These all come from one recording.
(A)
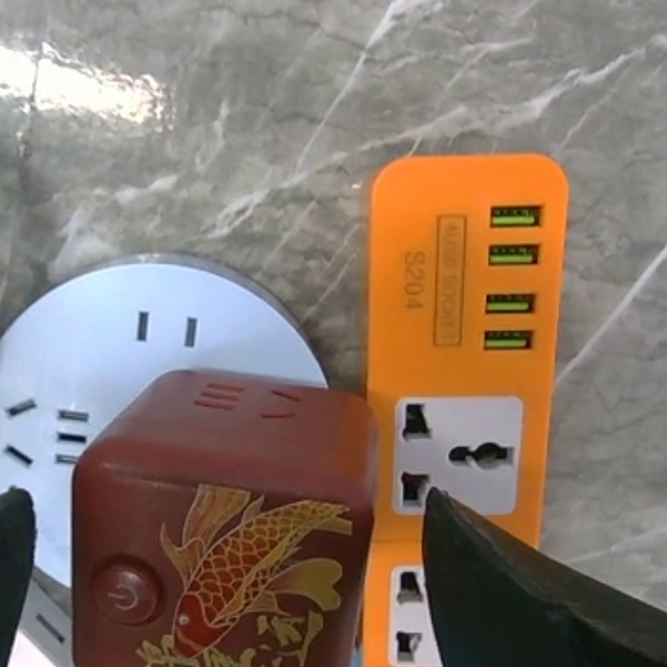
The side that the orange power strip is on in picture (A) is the right.
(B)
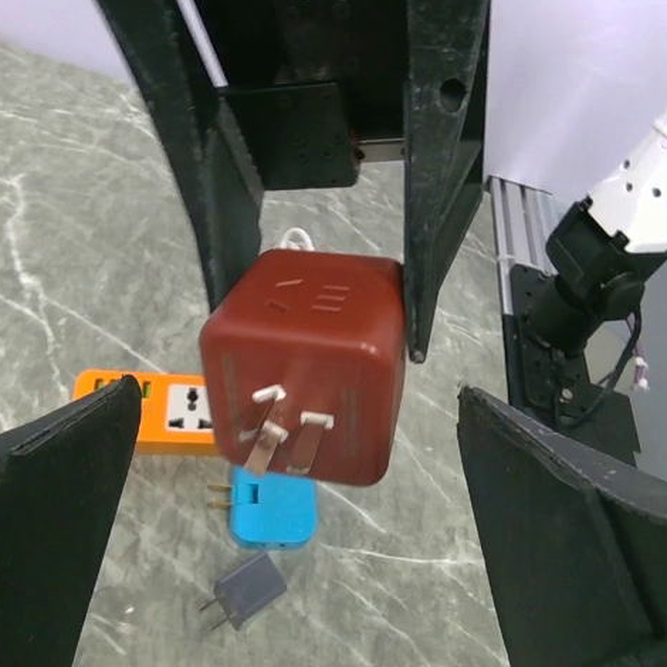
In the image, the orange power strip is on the left.
